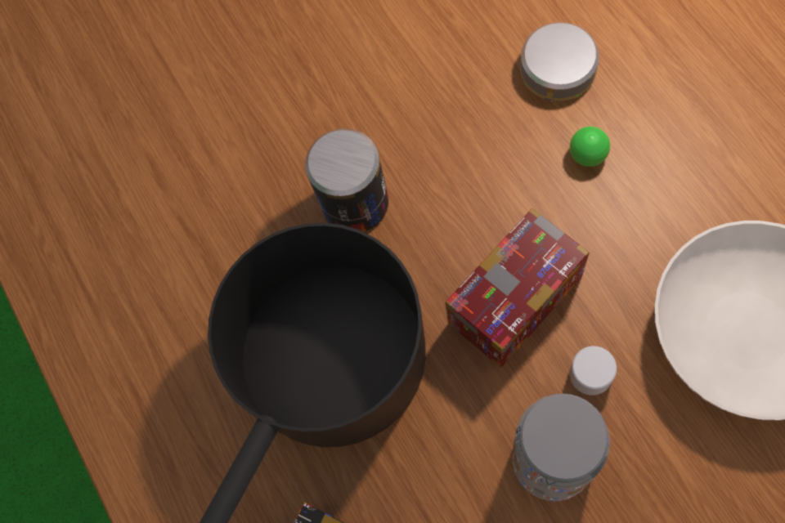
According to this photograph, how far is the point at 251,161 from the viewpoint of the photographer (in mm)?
1059

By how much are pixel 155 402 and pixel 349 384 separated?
204mm

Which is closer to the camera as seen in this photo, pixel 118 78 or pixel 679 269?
pixel 679 269

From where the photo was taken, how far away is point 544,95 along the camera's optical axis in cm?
103.9

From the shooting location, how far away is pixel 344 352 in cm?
97.0

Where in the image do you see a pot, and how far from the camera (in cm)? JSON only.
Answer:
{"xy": [314, 343], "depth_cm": 97.6}

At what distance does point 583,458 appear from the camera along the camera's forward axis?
77.7 centimetres

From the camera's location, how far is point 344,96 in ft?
3.531

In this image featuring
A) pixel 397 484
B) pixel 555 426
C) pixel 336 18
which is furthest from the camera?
pixel 336 18

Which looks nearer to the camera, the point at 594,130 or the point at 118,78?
the point at 594,130

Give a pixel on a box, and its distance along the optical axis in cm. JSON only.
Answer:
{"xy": [516, 287], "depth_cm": 90.1}

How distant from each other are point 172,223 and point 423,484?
1.305ft

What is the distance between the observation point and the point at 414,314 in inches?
38.45

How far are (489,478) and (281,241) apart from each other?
0.308 metres

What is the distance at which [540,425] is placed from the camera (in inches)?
31.06

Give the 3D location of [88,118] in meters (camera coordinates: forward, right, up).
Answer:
(1.098, -0.355, 0.167)

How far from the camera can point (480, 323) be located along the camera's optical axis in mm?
892

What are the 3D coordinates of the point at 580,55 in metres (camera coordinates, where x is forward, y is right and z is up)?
(1.025, 0.206, 0.225)

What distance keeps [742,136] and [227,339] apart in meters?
0.587
